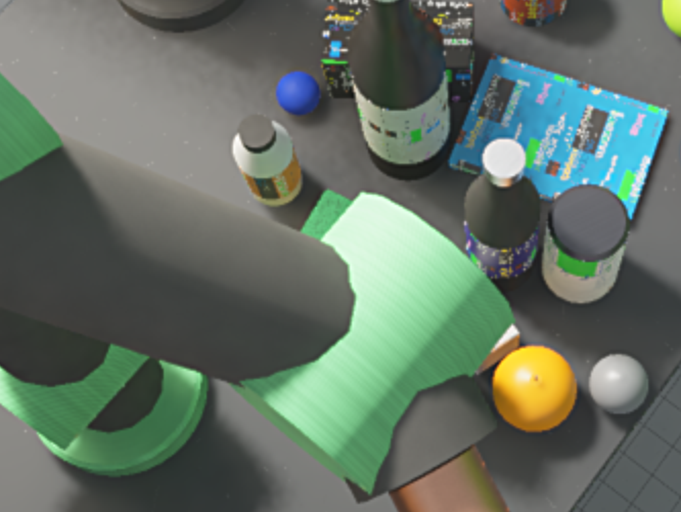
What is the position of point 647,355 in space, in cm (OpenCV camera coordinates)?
(26.2, 8.6, 112.7)

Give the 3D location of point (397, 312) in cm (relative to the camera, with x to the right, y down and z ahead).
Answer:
(2.8, 2.8, 65.9)

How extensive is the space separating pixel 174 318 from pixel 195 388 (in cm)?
51.0

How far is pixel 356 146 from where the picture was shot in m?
1.217

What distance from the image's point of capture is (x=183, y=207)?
0.628m

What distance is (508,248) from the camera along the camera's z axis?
3.440 ft

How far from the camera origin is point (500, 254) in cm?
106.3

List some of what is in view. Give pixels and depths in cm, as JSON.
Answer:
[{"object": "book", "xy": [561, 132], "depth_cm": 118.8}, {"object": "ball", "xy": [297, 93], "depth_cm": 119.8}, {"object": "can", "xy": [583, 242], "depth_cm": 103.8}]

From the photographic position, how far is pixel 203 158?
1.228 meters

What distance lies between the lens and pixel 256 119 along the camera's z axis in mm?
1114

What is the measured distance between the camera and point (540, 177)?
1176mm

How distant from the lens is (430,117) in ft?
3.579

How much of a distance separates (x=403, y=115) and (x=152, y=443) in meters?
0.333
